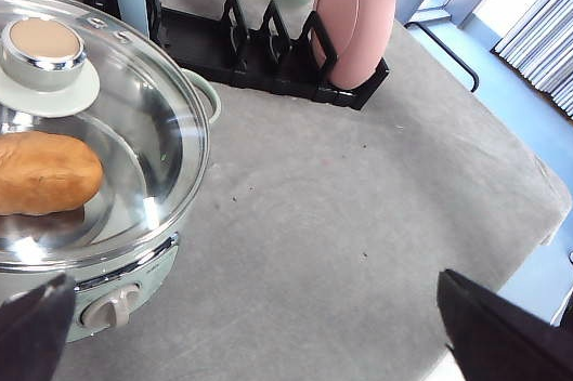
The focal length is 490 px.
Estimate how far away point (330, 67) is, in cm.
70.0
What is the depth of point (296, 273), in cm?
51.1
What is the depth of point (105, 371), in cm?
37.7
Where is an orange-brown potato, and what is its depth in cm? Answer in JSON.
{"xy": [33, 172], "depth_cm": 34.6}
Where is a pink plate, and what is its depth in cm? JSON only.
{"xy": [355, 4], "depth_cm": 63.6}
